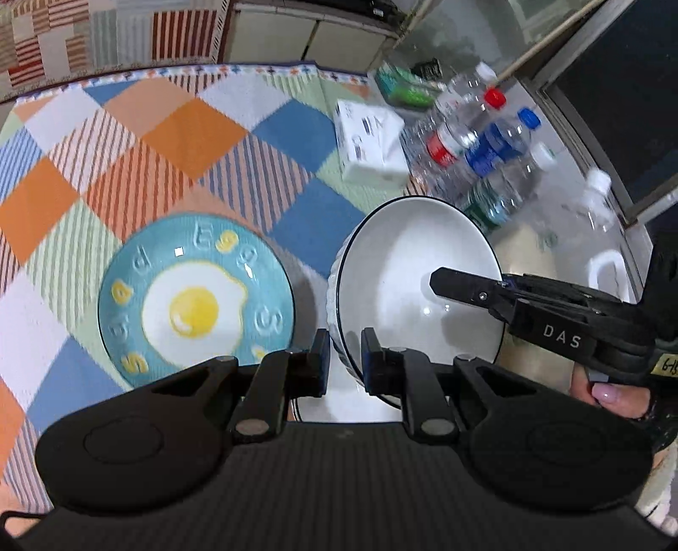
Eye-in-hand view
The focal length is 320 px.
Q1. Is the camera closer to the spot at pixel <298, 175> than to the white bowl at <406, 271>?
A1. No.

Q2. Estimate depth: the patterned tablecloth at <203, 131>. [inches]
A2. Roughly 16.5 inches from the viewpoint.

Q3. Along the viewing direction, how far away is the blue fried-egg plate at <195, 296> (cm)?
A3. It's about 31.6 centimeters away.

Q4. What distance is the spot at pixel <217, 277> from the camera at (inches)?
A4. Estimated at 13.0 inches.

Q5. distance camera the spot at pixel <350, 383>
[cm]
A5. It's about 35.1 centimeters away.

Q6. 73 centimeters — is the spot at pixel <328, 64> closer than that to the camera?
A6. No.

